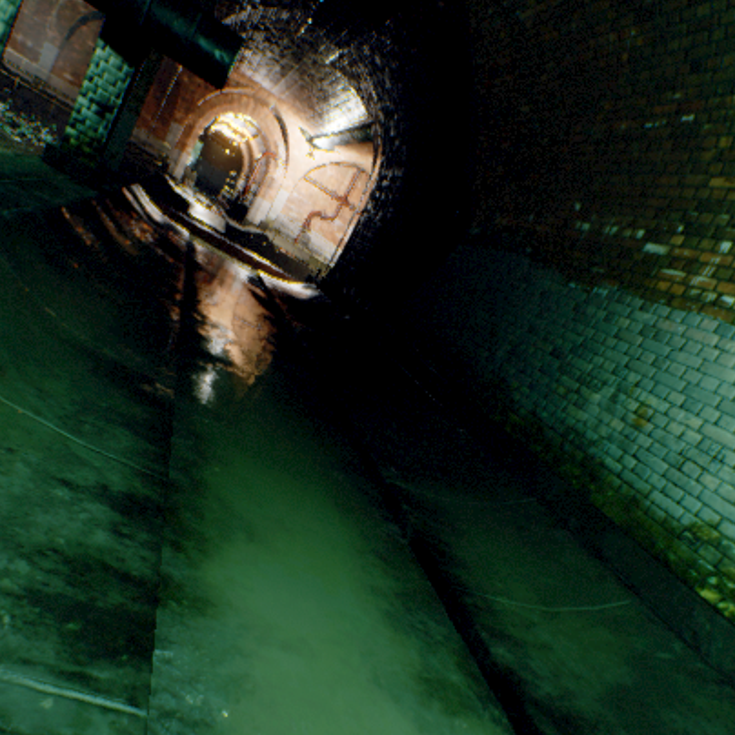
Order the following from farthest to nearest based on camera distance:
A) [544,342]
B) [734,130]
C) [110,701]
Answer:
[544,342]
[734,130]
[110,701]

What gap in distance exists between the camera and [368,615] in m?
2.60

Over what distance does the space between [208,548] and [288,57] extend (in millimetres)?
16728

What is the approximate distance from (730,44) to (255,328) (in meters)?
5.37

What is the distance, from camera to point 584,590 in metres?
3.62

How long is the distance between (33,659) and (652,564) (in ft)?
11.9

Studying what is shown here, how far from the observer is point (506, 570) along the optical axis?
3.66 meters

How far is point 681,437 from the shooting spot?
411 centimetres

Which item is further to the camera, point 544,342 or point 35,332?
point 544,342

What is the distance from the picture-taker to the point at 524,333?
6256mm

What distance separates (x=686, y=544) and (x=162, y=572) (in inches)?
128

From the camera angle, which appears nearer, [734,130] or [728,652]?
[728,652]

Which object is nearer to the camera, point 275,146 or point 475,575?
point 475,575

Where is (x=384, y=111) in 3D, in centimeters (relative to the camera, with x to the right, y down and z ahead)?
(32, -515, 1287)

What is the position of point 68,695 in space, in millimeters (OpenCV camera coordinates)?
(-714, 784, 1267)

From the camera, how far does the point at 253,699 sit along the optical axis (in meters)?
1.74

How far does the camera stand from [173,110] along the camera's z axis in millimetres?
25170

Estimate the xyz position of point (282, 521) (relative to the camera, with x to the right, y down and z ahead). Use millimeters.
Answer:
(-456, 834, 3017)

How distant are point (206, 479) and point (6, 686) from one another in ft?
5.89

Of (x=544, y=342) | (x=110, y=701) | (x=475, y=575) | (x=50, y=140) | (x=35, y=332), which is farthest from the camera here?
(x=50, y=140)

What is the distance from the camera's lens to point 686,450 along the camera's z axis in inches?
159

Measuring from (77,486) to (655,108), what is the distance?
5690 millimetres

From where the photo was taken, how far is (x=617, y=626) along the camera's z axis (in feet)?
10.9
